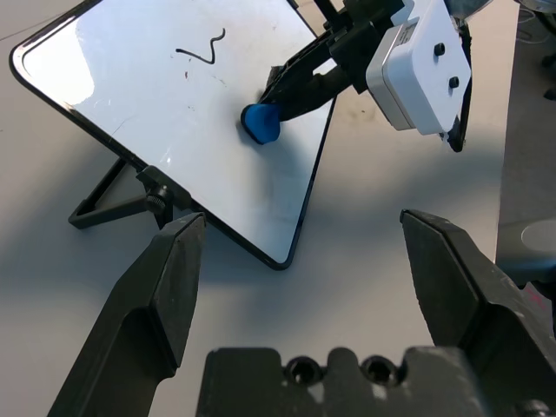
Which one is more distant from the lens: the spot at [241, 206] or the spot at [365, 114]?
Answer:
spot at [365, 114]
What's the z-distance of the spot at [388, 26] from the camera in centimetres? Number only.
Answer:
19.5
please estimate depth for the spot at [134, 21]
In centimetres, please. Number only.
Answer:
22.1
